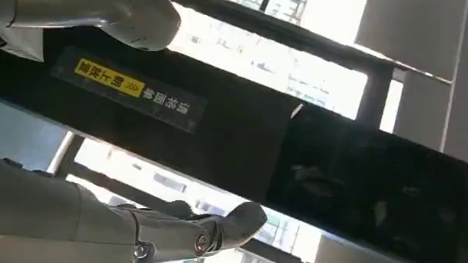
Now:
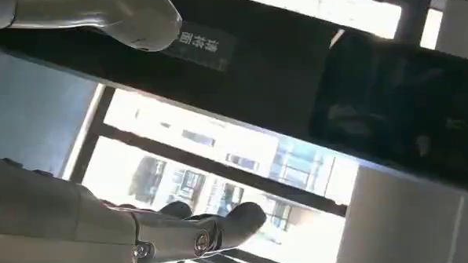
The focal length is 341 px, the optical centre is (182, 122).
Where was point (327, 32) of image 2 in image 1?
[289, 105]
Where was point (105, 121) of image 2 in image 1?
[76, 160]
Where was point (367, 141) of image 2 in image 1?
[320, 210]
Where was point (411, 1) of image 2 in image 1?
[376, 71]
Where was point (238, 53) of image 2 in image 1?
[206, 117]
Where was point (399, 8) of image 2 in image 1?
[365, 76]
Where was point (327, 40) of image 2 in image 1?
[289, 111]
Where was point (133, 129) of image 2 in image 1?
[104, 171]
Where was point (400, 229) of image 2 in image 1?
out of view
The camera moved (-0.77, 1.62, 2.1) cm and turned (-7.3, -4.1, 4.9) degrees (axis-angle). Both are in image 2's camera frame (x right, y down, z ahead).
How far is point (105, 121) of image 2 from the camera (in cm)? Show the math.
In image 1: (76, 160)
Lens distortion: small
With the camera's turn undone = (76, 160) rotated by (7.3, 4.1, -4.9) degrees = (105, 124)
Disparity in y = 124 - 121 = 3 px, too small to triangulate
Depth by eye ≈ 271.5 cm
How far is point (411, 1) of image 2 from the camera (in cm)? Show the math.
In image 1: (376, 71)
Lens distortion: small
With the camera's turn undone = (376, 71) rotated by (7.3, 4.1, -4.9) degrees = (409, 3)
Disparity in x = 409 - 411 = -2 px, too small to triangulate
Depth by eye ≈ 261.1 cm
